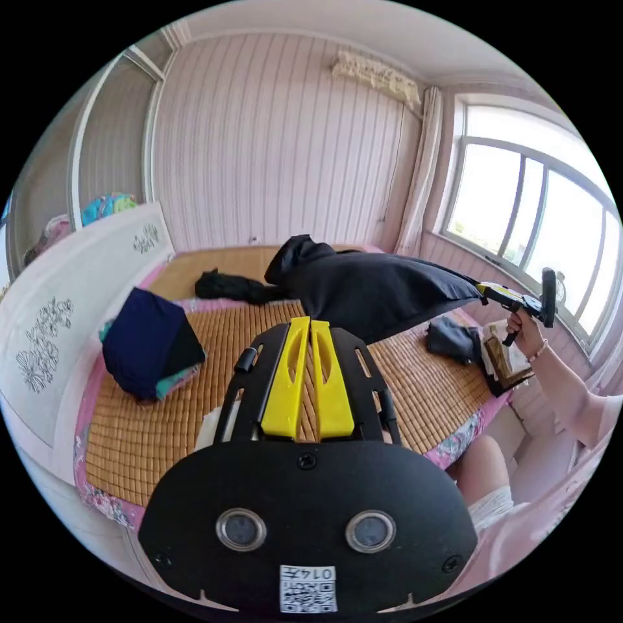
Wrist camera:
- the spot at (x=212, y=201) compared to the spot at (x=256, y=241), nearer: The spot at (x=212, y=201).
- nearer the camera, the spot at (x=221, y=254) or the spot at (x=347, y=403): The spot at (x=347, y=403).
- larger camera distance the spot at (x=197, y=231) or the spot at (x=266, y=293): The spot at (x=197, y=231).
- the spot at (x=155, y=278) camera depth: 3.6 feet.
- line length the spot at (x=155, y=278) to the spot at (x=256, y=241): 3.4 feet.
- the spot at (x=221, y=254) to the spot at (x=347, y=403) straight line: 5.8 feet.
